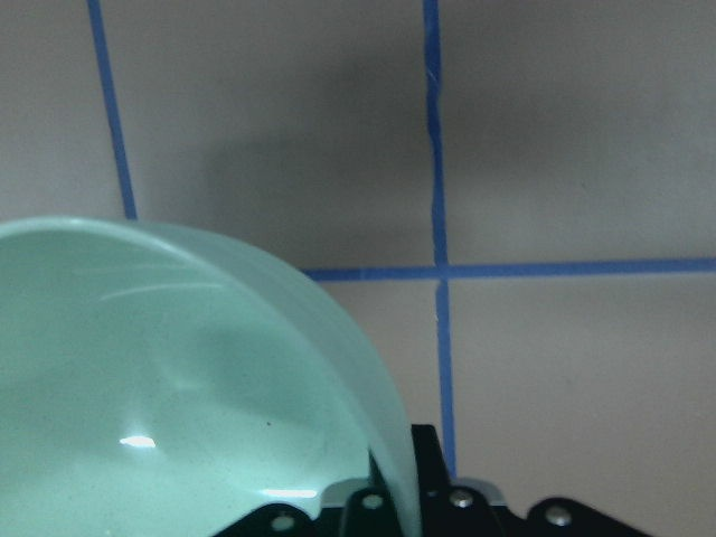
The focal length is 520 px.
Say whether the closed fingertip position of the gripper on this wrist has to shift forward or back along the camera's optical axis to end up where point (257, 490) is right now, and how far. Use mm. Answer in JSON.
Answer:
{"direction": "forward", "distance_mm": 29}

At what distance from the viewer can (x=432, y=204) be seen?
35.5cm

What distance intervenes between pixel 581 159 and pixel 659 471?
233 mm

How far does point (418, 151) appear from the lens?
0.348 m

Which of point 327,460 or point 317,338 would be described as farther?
point 327,460

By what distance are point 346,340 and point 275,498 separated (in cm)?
8.3

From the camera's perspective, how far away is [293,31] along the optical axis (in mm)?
343

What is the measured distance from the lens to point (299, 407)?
0.180 meters

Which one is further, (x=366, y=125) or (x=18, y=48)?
(x=18, y=48)

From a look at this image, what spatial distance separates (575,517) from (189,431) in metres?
0.131

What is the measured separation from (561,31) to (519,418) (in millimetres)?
263

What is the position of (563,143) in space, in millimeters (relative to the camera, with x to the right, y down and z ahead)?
(130, -82, 334)

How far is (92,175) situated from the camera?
388mm

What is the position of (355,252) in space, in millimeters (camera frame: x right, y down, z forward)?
(-4, -13, 371)

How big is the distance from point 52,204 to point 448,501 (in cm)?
39.7

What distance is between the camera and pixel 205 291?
170 mm

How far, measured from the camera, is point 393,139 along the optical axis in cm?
34.9

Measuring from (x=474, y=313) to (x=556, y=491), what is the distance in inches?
5.91

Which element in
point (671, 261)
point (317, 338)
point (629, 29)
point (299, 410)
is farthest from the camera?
point (671, 261)

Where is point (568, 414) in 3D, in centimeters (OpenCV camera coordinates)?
(15.0, 10.4, 37.5)

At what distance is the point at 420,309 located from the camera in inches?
14.71

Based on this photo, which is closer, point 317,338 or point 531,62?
point 317,338

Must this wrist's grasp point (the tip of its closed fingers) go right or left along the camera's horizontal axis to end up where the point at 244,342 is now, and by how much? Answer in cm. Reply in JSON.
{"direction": "left", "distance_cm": 5.2}

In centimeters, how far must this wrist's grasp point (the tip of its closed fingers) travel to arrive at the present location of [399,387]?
23.0

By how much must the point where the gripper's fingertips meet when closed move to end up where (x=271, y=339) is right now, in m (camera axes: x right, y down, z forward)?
(-0.043, -0.034, 0.014)

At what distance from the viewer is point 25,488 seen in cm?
16.1

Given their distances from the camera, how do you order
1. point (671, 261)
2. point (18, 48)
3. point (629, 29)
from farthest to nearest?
1. point (18, 48)
2. point (671, 261)
3. point (629, 29)
